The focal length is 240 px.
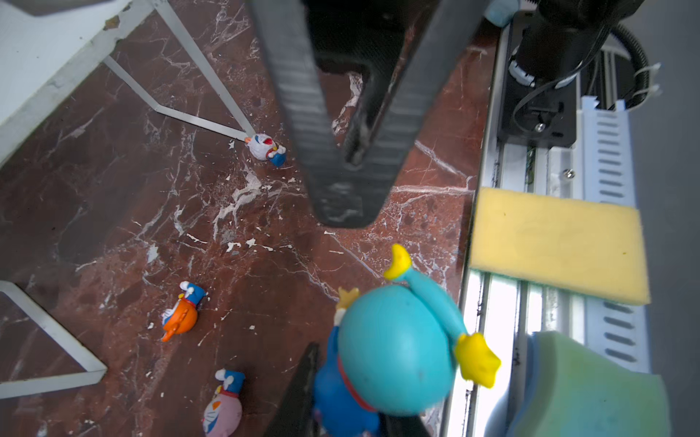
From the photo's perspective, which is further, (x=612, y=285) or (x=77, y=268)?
(x=77, y=268)

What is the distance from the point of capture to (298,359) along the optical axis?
0.222 meters

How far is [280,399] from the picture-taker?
0.213 meters

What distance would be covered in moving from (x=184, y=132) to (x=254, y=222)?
198 millimetres

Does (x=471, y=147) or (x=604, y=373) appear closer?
(x=604, y=373)

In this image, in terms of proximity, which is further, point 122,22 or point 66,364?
point 66,364

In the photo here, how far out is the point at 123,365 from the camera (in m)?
0.247

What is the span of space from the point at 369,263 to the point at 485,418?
0.142 meters

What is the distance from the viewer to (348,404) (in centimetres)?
6.4

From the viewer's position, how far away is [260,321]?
240mm

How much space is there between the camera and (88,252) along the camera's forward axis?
1.006 feet

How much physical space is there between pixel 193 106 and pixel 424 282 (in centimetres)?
44.8

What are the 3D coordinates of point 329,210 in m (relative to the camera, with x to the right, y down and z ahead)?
(-0.005, -0.002, 0.061)

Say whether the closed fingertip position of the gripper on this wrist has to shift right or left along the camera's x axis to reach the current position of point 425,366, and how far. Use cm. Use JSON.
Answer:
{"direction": "right", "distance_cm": 1.7}

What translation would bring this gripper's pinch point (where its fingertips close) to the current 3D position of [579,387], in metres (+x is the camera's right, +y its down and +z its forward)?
(0.145, 0.049, 0.059)

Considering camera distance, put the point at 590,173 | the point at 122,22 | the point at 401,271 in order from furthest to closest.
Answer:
the point at 590,173
the point at 122,22
the point at 401,271

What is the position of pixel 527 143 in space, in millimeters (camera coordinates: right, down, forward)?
(189, -73, 259)

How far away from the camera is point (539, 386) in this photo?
16.7 cm

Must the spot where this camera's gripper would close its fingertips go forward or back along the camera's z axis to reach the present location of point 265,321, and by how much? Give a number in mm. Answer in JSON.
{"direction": "forward", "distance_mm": 146}

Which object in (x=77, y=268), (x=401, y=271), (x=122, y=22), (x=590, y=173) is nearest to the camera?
(x=401, y=271)

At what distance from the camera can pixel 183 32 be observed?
21.1 cm

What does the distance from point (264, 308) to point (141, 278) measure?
15.8cm

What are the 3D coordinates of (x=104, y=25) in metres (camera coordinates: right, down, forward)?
(-0.170, -0.125, 0.171)

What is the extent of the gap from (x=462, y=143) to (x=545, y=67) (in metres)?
0.104

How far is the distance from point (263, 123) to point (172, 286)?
21.9 cm

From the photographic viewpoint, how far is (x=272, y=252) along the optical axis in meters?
0.266

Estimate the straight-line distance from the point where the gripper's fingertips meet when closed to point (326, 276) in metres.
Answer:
0.154
